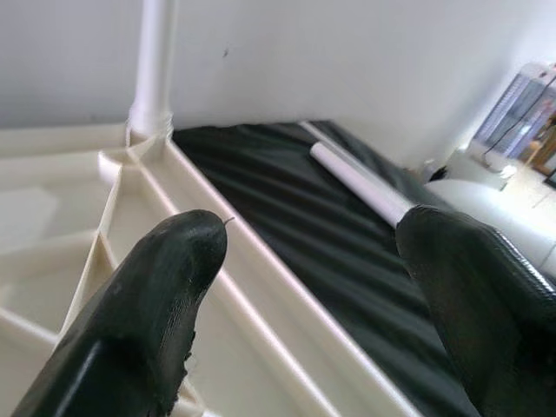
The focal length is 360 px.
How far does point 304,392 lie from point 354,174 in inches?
14.87

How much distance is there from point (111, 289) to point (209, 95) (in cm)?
50.3

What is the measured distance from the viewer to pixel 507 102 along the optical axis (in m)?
1.262

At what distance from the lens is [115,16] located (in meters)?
0.359

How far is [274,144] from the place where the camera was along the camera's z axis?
0.613 meters

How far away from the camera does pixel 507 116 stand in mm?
1271

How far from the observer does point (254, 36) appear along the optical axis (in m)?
0.518

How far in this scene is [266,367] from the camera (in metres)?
0.283

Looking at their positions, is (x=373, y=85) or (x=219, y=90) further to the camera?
(x=373, y=85)

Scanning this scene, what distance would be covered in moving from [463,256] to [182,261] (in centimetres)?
5.9

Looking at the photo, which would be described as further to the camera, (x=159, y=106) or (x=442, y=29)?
(x=442, y=29)

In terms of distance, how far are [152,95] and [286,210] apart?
22.5 cm

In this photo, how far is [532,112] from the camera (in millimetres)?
1214

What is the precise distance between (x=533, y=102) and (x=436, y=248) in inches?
57.26

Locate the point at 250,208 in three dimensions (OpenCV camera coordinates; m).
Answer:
(-0.040, -0.001, 0.462)

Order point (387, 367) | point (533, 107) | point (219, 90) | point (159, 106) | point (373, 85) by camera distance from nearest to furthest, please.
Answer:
1. point (387, 367)
2. point (159, 106)
3. point (219, 90)
4. point (373, 85)
5. point (533, 107)

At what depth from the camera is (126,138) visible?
1.398 ft

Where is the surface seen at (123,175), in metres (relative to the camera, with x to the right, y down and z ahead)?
(-0.181, -0.038, 0.398)

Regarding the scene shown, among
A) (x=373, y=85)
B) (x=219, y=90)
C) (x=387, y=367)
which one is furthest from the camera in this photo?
(x=373, y=85)

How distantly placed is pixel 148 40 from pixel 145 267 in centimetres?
39.0

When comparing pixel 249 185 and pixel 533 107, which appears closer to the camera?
pixel 249 185

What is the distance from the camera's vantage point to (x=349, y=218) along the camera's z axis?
51.5cm

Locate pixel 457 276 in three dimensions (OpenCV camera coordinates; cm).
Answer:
(3.8, 1.4, 7.4)
